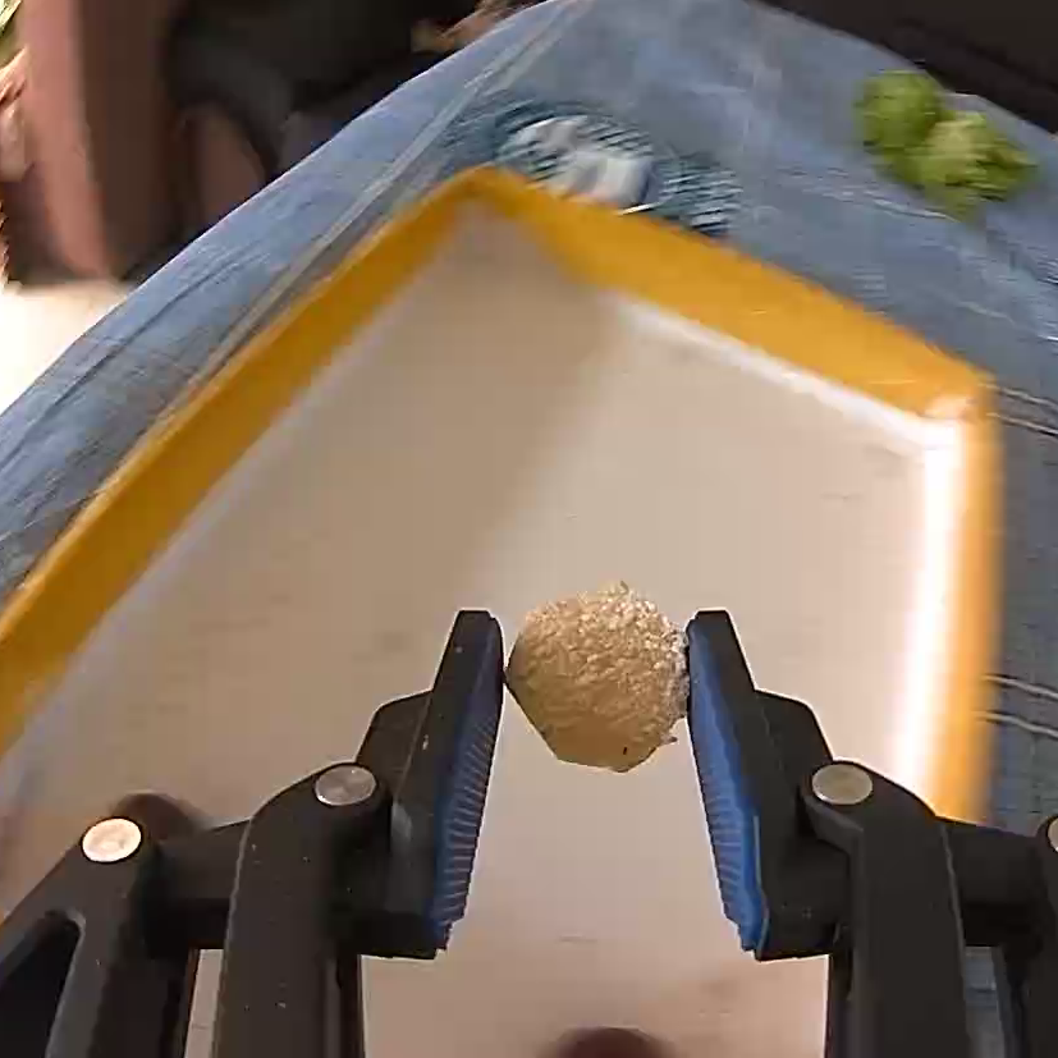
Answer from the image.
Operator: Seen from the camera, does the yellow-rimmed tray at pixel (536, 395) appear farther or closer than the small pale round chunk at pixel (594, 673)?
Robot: farther
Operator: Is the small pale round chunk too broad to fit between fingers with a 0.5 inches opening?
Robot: yes
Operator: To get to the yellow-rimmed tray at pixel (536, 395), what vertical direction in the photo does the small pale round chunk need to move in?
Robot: up
